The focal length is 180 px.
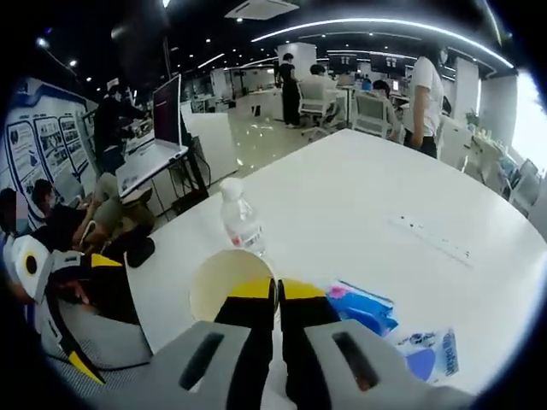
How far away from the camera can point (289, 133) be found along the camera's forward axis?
3205mm

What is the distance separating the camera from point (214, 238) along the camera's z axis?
399mm

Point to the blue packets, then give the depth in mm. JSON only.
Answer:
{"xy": [363, 307], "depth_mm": 227}

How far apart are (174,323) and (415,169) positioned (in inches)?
34.29

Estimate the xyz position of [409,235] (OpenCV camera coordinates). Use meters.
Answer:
(0.312, 0.080, 0.334)

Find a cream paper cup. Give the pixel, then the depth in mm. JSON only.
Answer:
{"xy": [218, 282], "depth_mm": 134}

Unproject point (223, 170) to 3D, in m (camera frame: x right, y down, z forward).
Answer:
(-0.629, -0.367, 2.058)

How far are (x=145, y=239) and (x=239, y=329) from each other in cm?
46.8

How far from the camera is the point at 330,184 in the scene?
20.48 inches

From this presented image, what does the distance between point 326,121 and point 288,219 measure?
274.5 centimetres

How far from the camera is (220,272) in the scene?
13.6 cm

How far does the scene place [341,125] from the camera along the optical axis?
297.0cm

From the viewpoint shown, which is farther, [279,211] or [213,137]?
[213,137]

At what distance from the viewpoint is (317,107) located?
2.430 meters

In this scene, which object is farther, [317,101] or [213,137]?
[317,101]

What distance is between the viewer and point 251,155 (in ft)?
8.598

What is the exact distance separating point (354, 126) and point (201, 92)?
4.910 meters

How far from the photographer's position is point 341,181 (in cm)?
52.9

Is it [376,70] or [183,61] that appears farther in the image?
[183,61]
